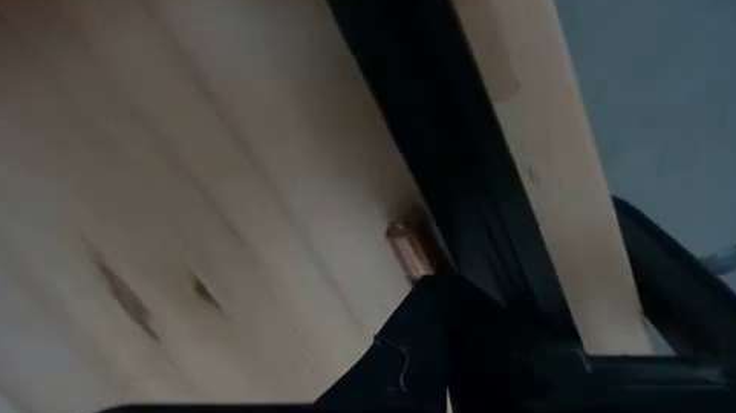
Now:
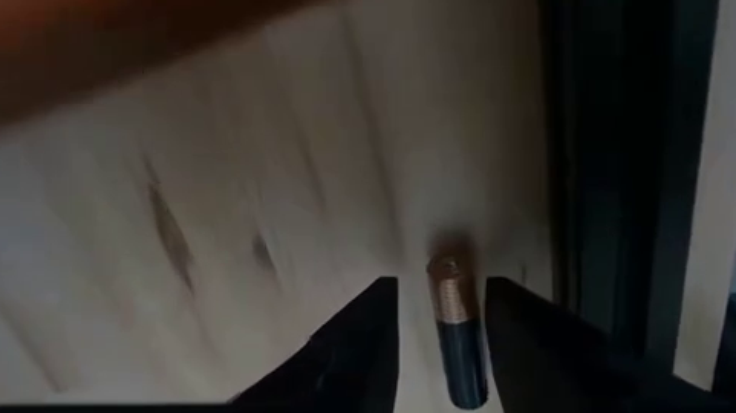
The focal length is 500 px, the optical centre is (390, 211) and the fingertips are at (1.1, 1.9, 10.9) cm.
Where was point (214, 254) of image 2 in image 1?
[166, 303]
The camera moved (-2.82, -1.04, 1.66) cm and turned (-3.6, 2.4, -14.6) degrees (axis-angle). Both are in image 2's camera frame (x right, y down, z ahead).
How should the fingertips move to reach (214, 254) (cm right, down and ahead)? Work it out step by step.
Same point in image 1: (166, 303)
Lens distortion: small
With the camera's turn undone = (166, 303) rotated by (3.6, -2.4, 14.6) degrees = (130, 210)
Parallax in x = 130 - 214 = -84 px
Pixels from centre = 130 - 390 = -260 px
Depth = (focal length × move right - pixels from centre × move ahead) / parallax = (500 × (-2.82) - (-260) × 1.66) / (-84) = (-1410 - (-431.6)) / (-84) = -978.4 / (-84) = 11.6 cm
Right of the camera = (x - centre x) × depth / focal length = (214 - 390) × 11.6 / 500 = -4.1 cm
Down from the camera = (y - centre y) × depth / focal length = (254 - 211) × 11.6 / 500 = 1.0 cm
Offset = (right, down, depth) - fingertips = (-4.1, 1.0, 11.6) - (1.1, 1.9, 10.9) = (-5.2, -0.9, 0.7) cm
Would the fingertips close on that exact spot? no
